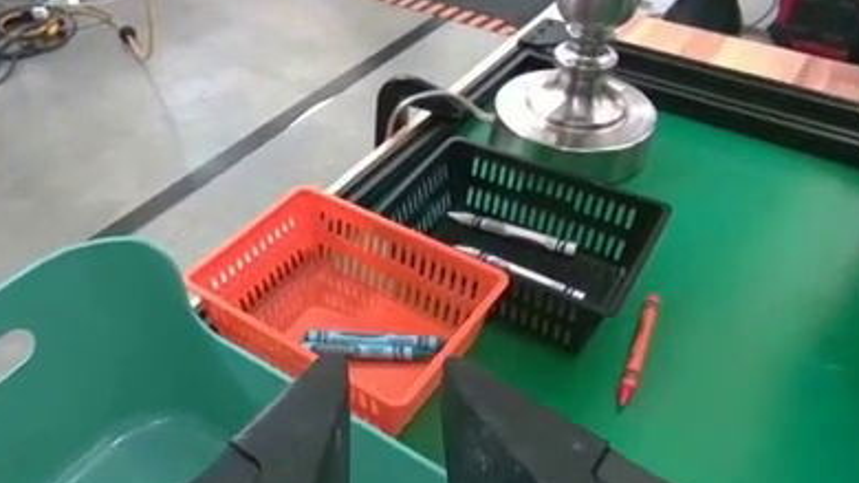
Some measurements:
Moving leftward in the image from the grey-white crayon at pixel (x=465, y=219), is the gripper heading away from or toward the red crayon at pixel (x=637, y=358)? Away from.
Measuring horizontal pixel position from the image's left edge, is the red crayon at pixel (x=637, y=358) nearer to that edge than the blue crayon at pixel (x=401, y=342)? No.
